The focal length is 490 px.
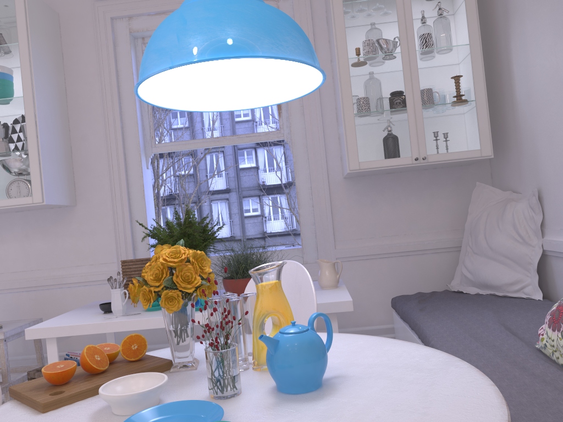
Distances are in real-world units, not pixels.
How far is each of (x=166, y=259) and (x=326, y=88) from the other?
2.25m

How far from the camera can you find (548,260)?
97.9 inches

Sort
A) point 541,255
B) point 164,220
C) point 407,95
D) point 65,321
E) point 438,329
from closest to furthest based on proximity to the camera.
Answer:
point 438,329 → point 65,321 → point 541,255 → point 407,95 → point 164,220

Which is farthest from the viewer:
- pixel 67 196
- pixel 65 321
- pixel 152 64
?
pixel 67 196

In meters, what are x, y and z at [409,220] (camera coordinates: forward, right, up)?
(3.16, 0.83, -0.06)

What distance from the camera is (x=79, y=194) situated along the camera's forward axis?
3.29 meters

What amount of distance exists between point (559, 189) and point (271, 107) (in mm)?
1848

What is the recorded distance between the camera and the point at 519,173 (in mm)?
2723

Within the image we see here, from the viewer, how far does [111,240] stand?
3270 millimetres

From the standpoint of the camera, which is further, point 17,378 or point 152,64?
point 17,378

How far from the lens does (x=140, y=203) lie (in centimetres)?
330

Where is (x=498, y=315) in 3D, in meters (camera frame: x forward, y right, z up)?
(2.17, 0.97, -0.47)

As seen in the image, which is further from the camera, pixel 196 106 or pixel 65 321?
pixel 65 321

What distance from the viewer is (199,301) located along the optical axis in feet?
7.54

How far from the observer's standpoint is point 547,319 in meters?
1.51

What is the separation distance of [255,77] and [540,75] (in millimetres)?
1521

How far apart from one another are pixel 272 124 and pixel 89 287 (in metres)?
1.65

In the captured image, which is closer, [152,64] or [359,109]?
[152,64]

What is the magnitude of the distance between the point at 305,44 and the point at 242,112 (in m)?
2.09

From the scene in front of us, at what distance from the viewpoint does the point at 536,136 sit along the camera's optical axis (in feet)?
8.14

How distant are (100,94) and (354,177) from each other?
5.89 ft

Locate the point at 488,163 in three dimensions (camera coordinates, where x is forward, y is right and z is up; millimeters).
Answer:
(3130, 1329, 305)

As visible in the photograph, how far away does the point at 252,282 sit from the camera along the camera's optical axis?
6.65 feet
